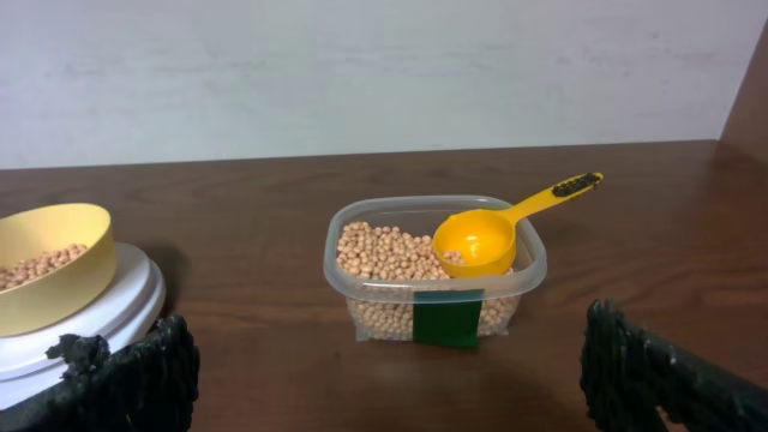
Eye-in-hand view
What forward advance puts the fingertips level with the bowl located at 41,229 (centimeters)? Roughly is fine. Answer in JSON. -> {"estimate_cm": 22}
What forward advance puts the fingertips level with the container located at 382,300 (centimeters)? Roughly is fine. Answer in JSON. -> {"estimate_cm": 13}
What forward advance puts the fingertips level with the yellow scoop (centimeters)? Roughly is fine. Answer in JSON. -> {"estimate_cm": 22}
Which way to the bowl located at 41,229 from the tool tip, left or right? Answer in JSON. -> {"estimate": "left"}
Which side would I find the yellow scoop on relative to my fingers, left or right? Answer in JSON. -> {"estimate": "right"}
